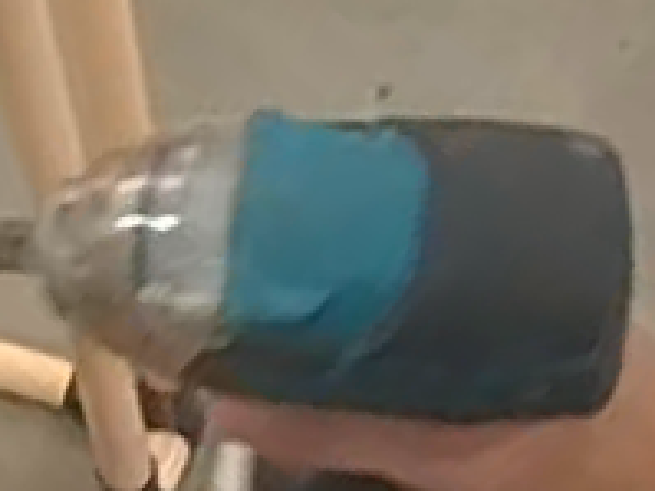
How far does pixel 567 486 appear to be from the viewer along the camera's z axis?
0.462 m

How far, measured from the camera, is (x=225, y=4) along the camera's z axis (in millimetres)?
1203

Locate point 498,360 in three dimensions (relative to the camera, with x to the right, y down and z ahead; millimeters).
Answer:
(36, 24, 406)

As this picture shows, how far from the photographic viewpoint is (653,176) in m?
1.168

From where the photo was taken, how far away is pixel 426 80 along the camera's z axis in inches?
47.71

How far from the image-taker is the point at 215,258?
41.5cm

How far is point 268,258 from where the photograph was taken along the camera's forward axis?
41.1 centimetres

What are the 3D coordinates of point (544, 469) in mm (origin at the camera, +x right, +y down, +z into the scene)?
(52, 53, 462)

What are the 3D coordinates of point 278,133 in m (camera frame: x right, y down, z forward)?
(-0.011, -0.025, 0.422)

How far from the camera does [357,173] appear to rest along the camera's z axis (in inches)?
16.44

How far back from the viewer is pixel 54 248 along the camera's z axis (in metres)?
0.431

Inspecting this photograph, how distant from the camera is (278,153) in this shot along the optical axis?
16.52 inches
